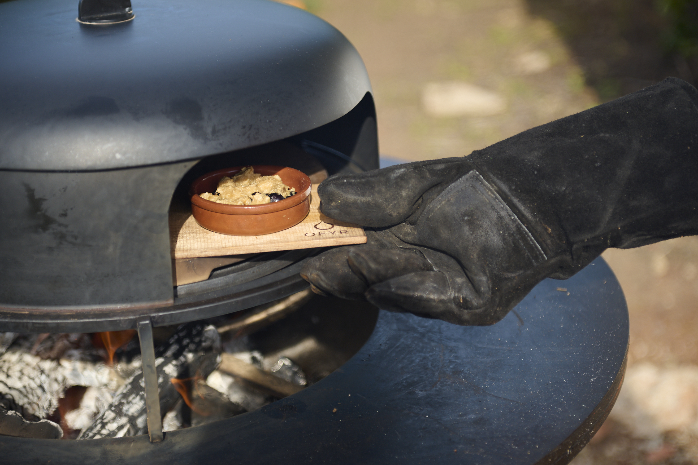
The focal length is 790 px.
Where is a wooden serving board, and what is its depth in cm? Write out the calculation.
Position in the image: (278, 240)
Endpoints: (170, 240), (362, 231)
Size in the image = sqrt((362 - 170)**2 + (240 - 231)**2) = 192 px
Physical size ~ 20.6 cm
Depth = focal length * physical size / size in the image = 790 * 20.6 / 192 = 84.8 cm
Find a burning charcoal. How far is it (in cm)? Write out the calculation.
Position in the image: (168, 365)
Endpoints: (77, 438), (215, 330)
Size in the image = sqrt((215 - 77)**2 + (438 - 330)**2) = 175 px
Physical size ~ 22.0 cm
Depth = focal length * physical size / size in the image = 790 * 22.0 / 175 = 99.3 cm
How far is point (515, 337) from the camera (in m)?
1.000
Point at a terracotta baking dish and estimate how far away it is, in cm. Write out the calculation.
Position in the image: (250, 212)
Endpoints: (192, 208), (309, 200)
Size in the image = sqrt((309 - 192)**2 + (208 - 200)**2) = 117 px
Physical size ~ 12.6 cm
Depth = focal length * physical size / size in the image = 790 * 12.6 / 117 = 85.1 cm
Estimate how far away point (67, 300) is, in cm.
78.2
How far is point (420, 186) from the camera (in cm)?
86.4
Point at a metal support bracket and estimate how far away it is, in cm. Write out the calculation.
Position in the image: (150, 379)
Endpoints: (144, 319), (157, 441)
Size in the image = sqrt((157 - 144)**2 + (441 - 319)**2) = 123 px
Physical size ~ 12.4 cm
Depth = focal length * physical size / size in the image = 790 * 12.4 / 123 = 79.6 cm
